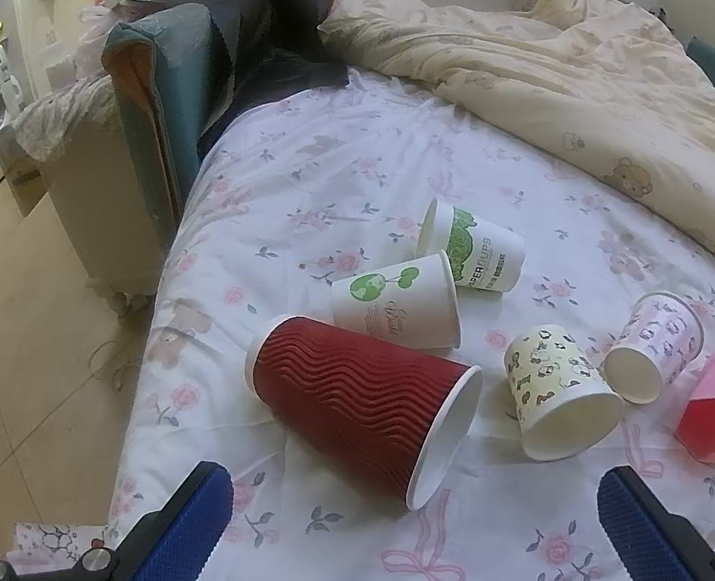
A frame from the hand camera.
Query: How far off is the yellow patterned cup @ (559, 400) from whoever took this picture? Use a full sentence.
Result: The distance between the lens and the yellow patterned cup @ (559, 400) is 21.4 cm.
Query: Let me know the depth of the red ribbed cup @ (362, 405). Use a full sentence.
Result: The distance from the camera to the red ribbed cup @ (362, 405) comes out to 20.5 cm.
Query: Do you think pixel (234, 121) or the pink kitten-print cup @ (655, 346) is closer to the camera? Use a full sentence.
Result: When pixel (234, 121) and the pink kitten-print cup @ (655, 346) are compared by distance to the camera, the closer is the pink kitten-print cup @ (655, 346).
Query: How far apart are the red ribbed cup @ (362, 405) and the pink kitten-print cup @ (655, 346) in real space, point to point? Reply in plain English.
Result: Straight-line distance, the red ribbed cup @ (362, 405) to the pink kitten-print cup @ (655, 346): 20.8 cm.
Query: depth of pixel (405, 556)
Use a full sentence.
Result: In this image, the depth of pixel (405, 556) is roughly 20.4 cm.
